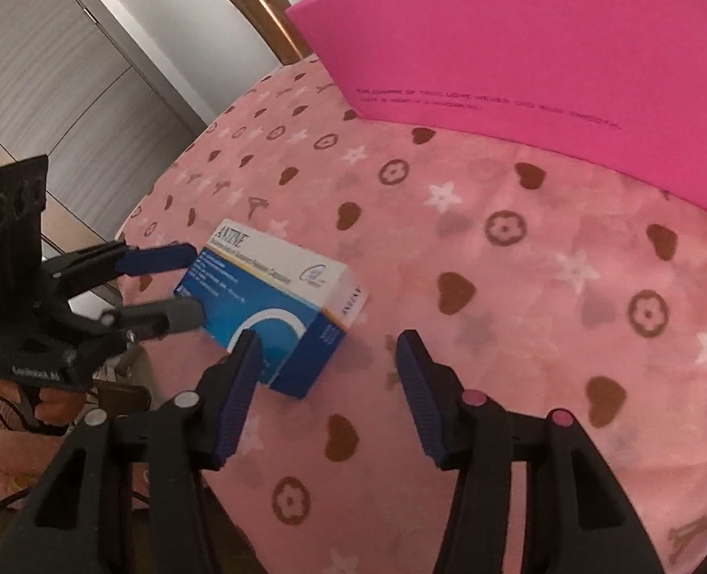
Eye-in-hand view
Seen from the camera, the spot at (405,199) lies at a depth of 168 millimetres.
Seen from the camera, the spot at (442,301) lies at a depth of 133 millimetres.
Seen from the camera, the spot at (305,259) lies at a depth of 141 millimetres.
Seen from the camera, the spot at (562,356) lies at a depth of 99 millimetres.
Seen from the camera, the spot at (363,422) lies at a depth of 121 millimetres.
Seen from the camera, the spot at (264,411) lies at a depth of 141 millimetres.
